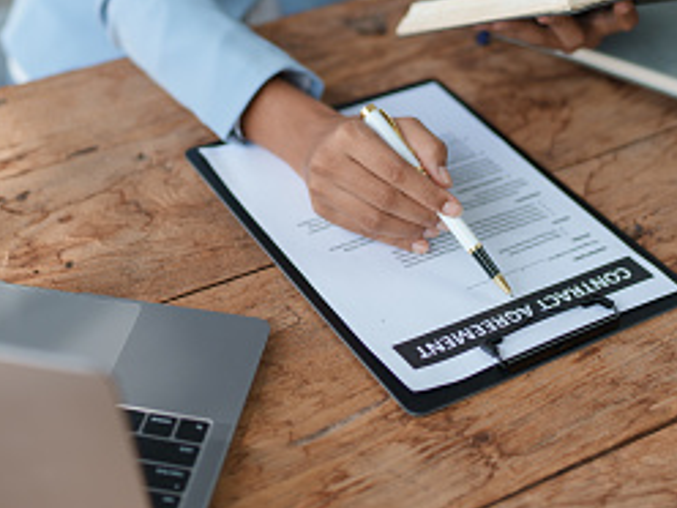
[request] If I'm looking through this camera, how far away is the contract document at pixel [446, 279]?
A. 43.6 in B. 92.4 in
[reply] A
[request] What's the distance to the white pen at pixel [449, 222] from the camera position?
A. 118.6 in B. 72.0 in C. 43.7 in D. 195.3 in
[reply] C
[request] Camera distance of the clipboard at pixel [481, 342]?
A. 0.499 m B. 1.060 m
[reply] B
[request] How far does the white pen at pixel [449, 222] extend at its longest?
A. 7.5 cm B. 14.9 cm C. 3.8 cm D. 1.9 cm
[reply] B
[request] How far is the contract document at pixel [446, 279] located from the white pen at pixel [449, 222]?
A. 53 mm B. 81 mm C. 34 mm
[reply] C
